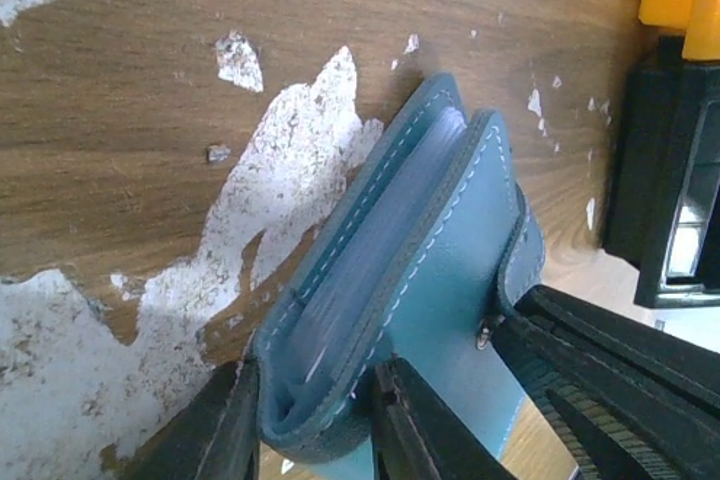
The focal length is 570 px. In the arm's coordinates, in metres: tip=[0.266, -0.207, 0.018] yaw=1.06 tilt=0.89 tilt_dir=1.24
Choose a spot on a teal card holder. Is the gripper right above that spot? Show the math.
Teal card holder: at (442, 271)
Where the gripper would land: (313, 393)
Gap right in the picture: about 0.024 m
Gap up in the picture: about 0.017 m
Picture right, in the arm's axes = (cos(yaw), sin(yaw)) = (cos(1.06), sin(1.06)) = (0.489, 0.872)
Picture up, in the arm's axes = (-sin(yaw), cos(yaw)) = (-0.872, 0.489)
Move = gap right * picture right + gap up * picture up = 0.024 * (0.489, 0.872) + 0.017 * (-0.872, 0.489) = (-0.003, 0.029) m
Target = tip + move = (0.266, -0.207) + (-0.003, 0.029) = (0.263, -0.178) m
Distance to move = sqrt((-0.003)^2 + 0.029^2) = 0.029 m
Lined up (within 0.02 m)? 0.029 >= 0.02, so no
